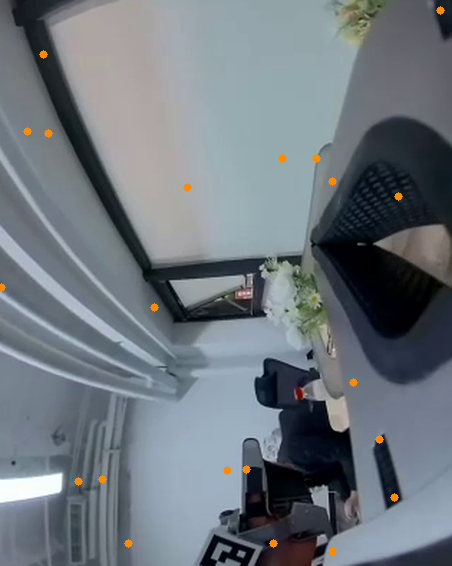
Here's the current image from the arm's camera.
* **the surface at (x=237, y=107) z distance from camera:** 69.8 centimetres.
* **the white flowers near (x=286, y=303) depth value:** 38.6 centimetres.
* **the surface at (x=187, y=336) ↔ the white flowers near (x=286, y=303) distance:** 194.8 centimetres.
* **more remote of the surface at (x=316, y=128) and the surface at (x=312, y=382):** The surface at (x=316, y=128).
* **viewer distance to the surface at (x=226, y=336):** 218.9 centimetres.
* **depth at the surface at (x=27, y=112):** 41.1 centimetres.
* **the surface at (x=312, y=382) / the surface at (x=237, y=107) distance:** 102.2 centimetres.
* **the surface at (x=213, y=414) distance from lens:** 259.0 centimetres.
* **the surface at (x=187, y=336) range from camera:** 219.9 centimetres.
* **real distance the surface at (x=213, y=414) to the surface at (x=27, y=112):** 313.4 centimetres.
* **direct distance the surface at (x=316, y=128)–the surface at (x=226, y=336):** 189.5 centimetres.
